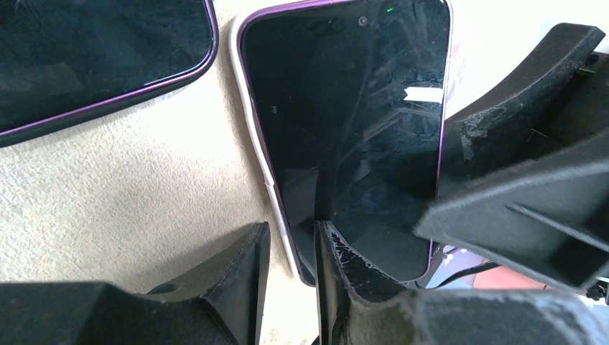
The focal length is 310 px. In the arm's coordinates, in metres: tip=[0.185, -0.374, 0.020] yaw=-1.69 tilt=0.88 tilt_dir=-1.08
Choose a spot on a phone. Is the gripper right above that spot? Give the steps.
Phone: at (341, 61)
Where the gripper would land: (292, 227)
Offset right in the image: about 0.012 m
Offset up in the image: about 0.075 m
Image right, in the arm's axes = (cos(yaw), sin(yaw)) = (cos(-1.69), sin(-1.69)) = (-0.119, -0.993)
Image up, in the arm's axes = (-sin(yaw), cos(yaw)) = (0.993, -0.119)
Move = offset right * image right + offset up * image up = 0.012 * (-0.119, -0.993) + 0.075 * (0.993, -0.119) = (0.073, -0.021) m
Target = tip + move = (0.185, -0.374) + (0.073, -0.021) = (0.258, -0.395) m
Length of the move = sqrt(0.073^2 + (-0.021)^2) = 0.076 m
Lined up (within 0.02 m)? 0.076 >= 0.02, so no
